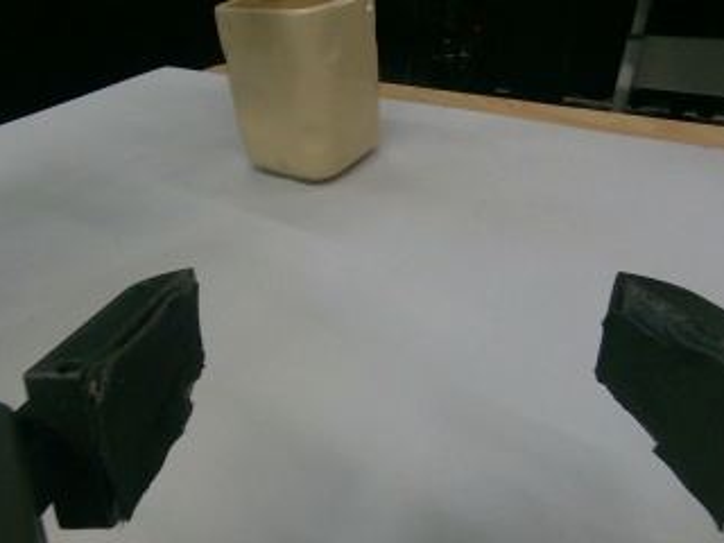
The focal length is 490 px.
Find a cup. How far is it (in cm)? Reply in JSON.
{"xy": [308, 87], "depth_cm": 29.7}
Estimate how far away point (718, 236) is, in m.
0.26
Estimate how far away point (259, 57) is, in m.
0.30
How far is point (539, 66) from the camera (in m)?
1.65
